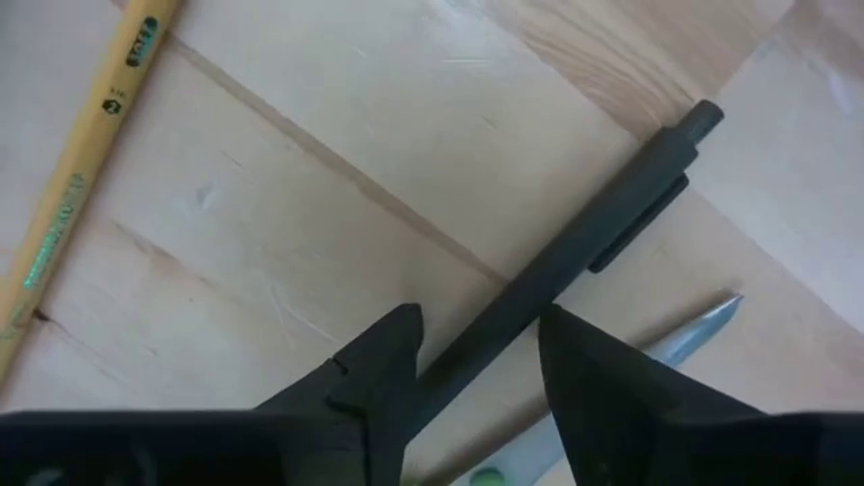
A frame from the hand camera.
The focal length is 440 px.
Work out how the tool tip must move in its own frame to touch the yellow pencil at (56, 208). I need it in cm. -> Left: 9.8 cm / up: 2.8 cm / forward: 0.2 cm.
